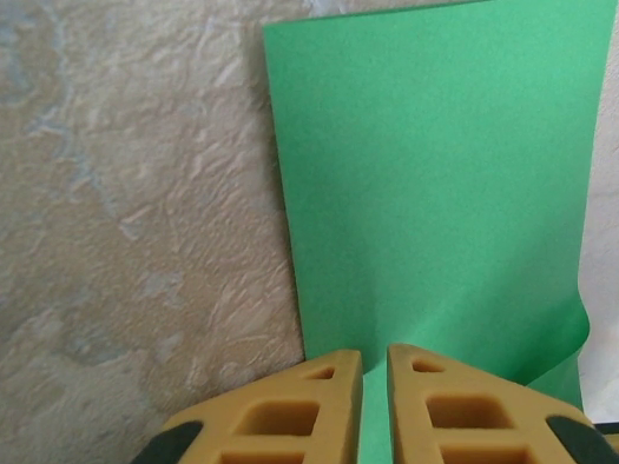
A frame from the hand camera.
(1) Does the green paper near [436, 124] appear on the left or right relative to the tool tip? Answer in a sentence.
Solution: To center on the green paper near [436, 124], the arm must translate right.
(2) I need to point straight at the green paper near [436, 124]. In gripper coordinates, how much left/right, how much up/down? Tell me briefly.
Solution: You'd move 0.5 inches right and 1.8 inches up.
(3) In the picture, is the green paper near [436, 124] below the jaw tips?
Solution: No.
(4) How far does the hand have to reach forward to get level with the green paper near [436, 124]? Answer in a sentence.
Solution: The remaining forward travel before the fingers are even with the green paper near [436, 124] is 0.6 inches.
